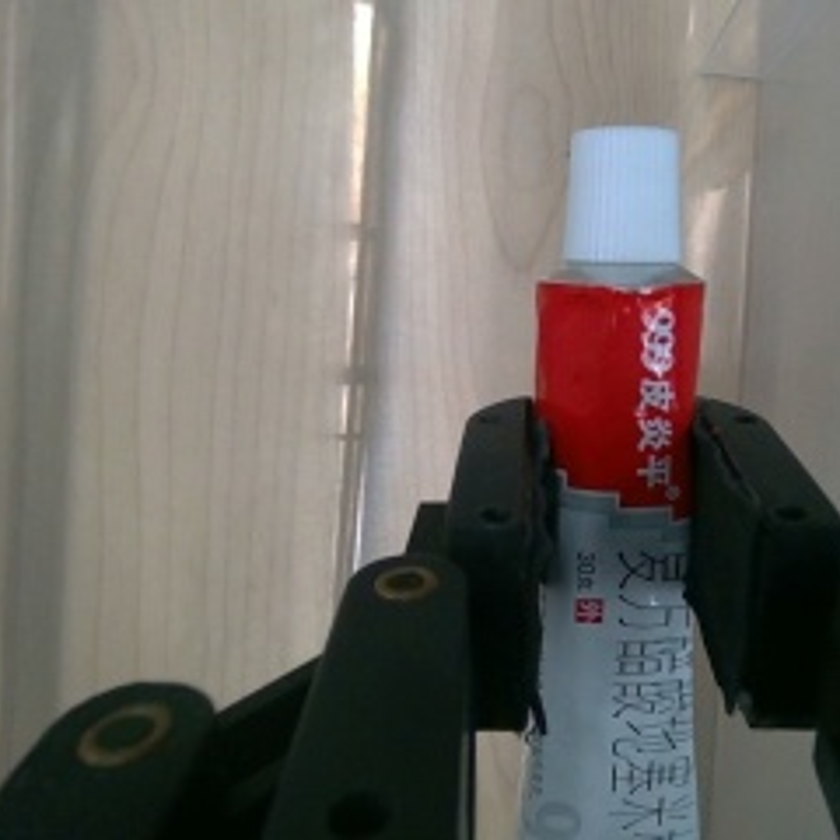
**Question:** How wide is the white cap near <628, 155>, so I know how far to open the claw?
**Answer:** About 1.4cm.

